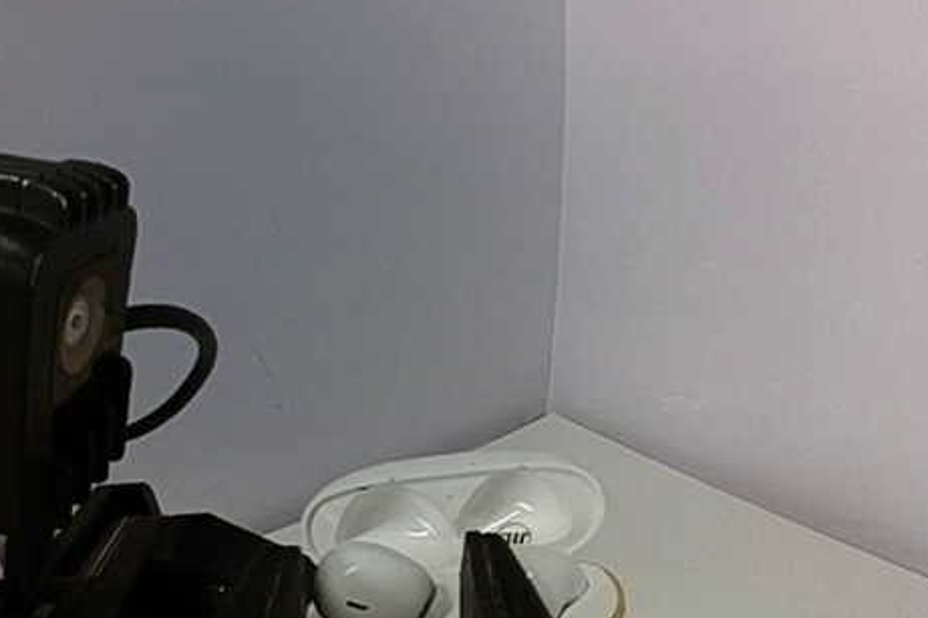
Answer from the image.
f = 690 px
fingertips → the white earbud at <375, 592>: 0.6 centimetres
